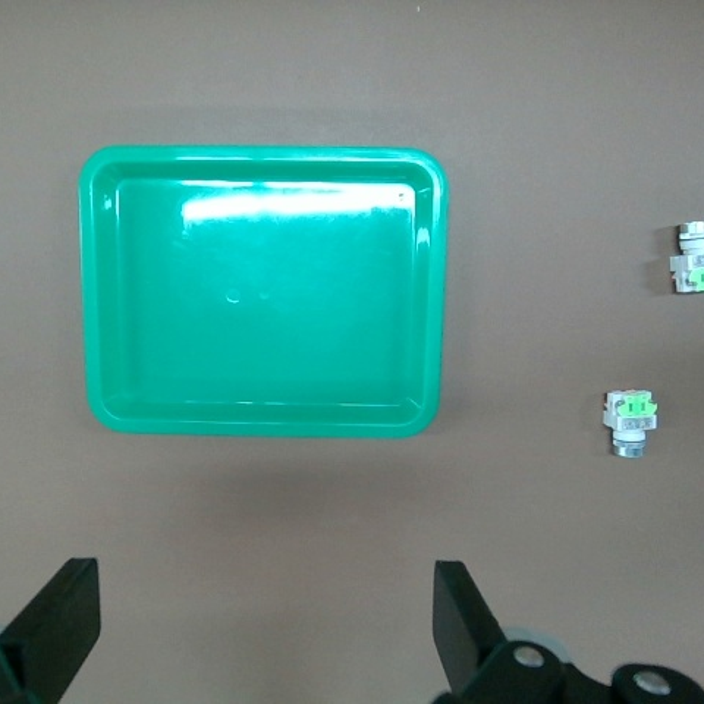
In the gripper's own coordinates, how far up or down is the green tray at <264, 282> from its approach axis (inches)? Number only. Use signs: + is up.

4.0

Project the fingertip-to-green tray at <264, 282> vector onto the approach axis: how long is it (inches)? Number only.

15.3

Work out how far left or right the green tray at <264, 282> is from the claw. (Unit: inches) Number only. Positive means left.

1.1

